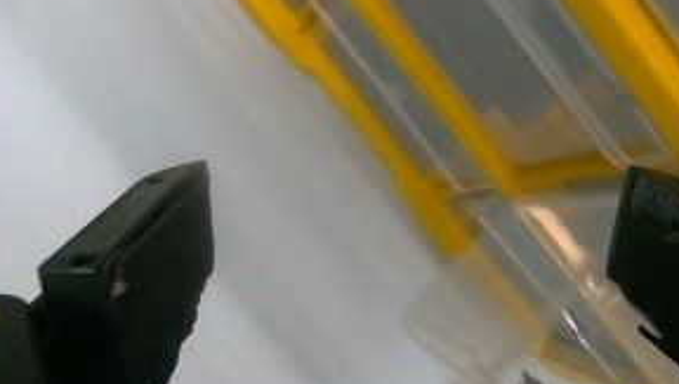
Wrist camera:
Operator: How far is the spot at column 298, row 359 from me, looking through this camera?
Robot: 31.0 cm or so.
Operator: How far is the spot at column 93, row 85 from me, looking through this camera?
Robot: 29.3 cm or so.
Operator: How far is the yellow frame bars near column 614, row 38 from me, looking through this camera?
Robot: 11.8 cm or so.
